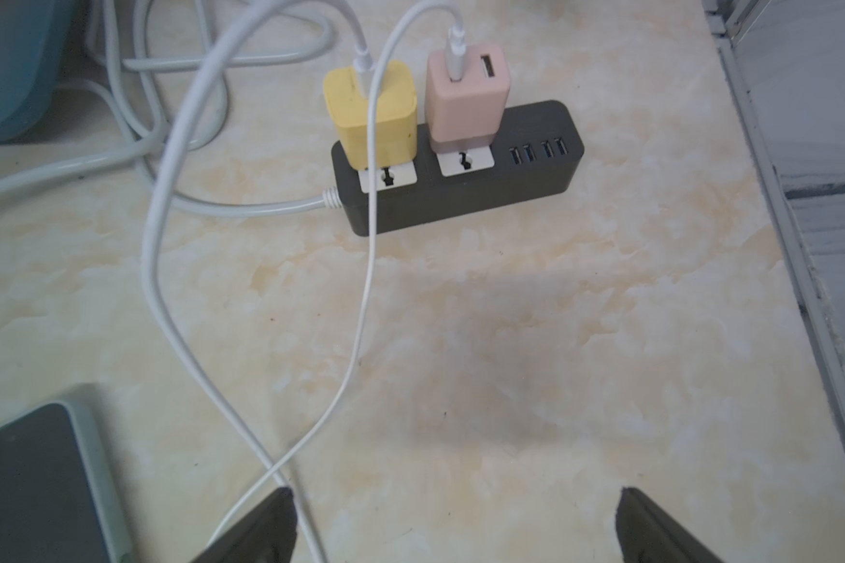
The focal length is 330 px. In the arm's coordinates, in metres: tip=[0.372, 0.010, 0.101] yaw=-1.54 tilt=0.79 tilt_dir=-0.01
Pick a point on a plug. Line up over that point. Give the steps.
Plug: pixel (465, 103)
Where the gripper would land: (453, 459)
Error right in the image ≈ 0.001 m
Error up in the image ≈ 0.154 m
Image right, in the arm's axes = (cos(yaw), sin(yaw)) = (cos(-1.54), sin(-1.54)) = (0.031, -1.000)
Image up, in the arm's axes = (-sin(yaw), cos(yaw)) = (1.000, 0.031)
Move = error right × image right + error up × image up = 0.001 × (0.031, -1.000) + 0.154 × (1.000, 0.031) = (0.154, 0.004) m
Goal = tip + move = (0.372, 0.010) + (0.154, 0.004) = (0.526, 0.014) m
Distance to move = √(0.154² + 0.004²) = 0.154 m
Lined up before moving (within 0.02 m)? 0.154 ≥ 0.02, so no
